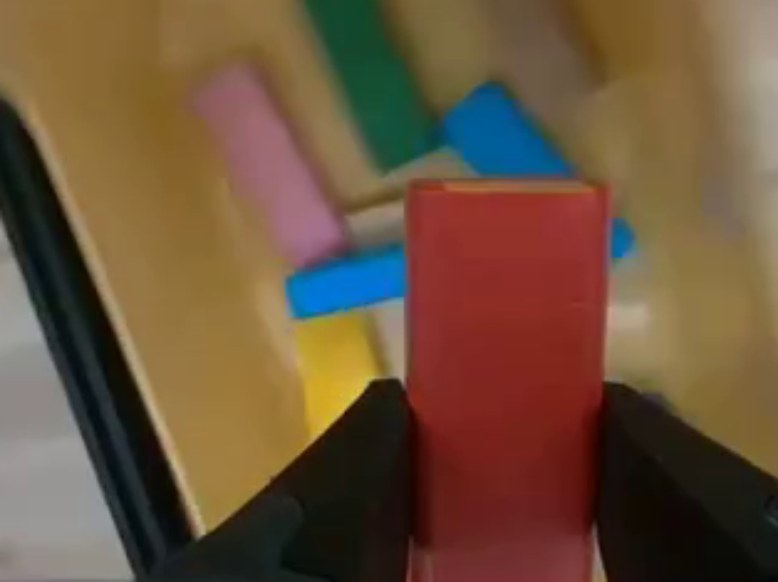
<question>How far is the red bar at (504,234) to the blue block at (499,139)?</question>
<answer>Approximately 7.4 inches</answer>
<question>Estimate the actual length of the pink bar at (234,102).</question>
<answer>Approximately 3.1 inches</answer>
